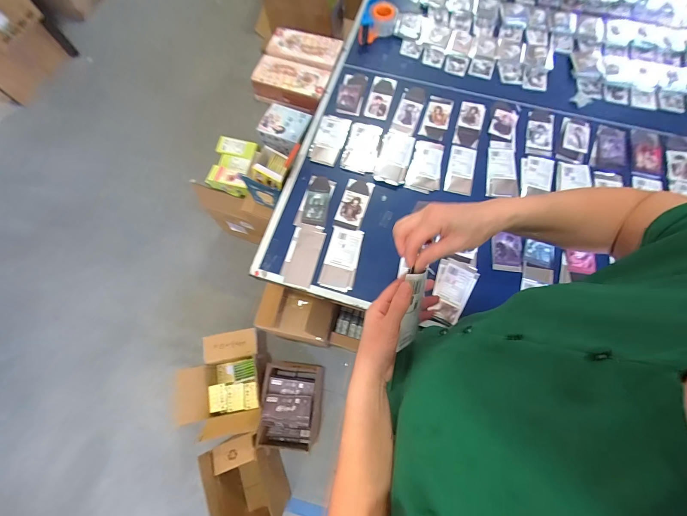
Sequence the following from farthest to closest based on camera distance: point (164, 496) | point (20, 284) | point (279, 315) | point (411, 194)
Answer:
1. point (20, 284)
2. point (164, 496)
3. point (279, 315)
4. point (411, 194)

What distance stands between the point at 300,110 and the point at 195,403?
1.155 metres

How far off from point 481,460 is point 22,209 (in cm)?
266.6

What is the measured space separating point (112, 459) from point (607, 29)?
2.577m

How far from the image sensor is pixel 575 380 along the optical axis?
0.191 meters

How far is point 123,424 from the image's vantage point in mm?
1387

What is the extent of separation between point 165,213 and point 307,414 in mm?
1465

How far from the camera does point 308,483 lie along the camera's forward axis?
1353 millimetres

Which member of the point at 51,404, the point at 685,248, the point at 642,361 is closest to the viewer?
the point at 642,361

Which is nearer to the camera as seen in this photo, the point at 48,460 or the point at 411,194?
the point at 411,194

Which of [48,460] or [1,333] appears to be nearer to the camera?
[48,460]

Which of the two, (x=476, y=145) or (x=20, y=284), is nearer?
(x=476, y=145)

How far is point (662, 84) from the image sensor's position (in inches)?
40.19

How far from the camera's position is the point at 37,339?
1618 mm

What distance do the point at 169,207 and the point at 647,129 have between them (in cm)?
220.9

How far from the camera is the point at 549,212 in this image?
38.1 centimetres

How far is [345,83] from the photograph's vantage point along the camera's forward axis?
1025 mm

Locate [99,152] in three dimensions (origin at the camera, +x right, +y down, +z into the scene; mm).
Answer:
(-1520, -658, 1938)

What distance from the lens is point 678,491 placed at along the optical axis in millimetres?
122

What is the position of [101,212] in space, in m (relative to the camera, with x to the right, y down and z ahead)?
(-1.405, -0.263, 1.804)

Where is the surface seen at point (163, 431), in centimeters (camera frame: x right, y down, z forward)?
(-80.8, 77.9, 139.4)

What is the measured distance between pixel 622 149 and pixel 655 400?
1091 mm

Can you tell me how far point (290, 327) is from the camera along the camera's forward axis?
1075 mm
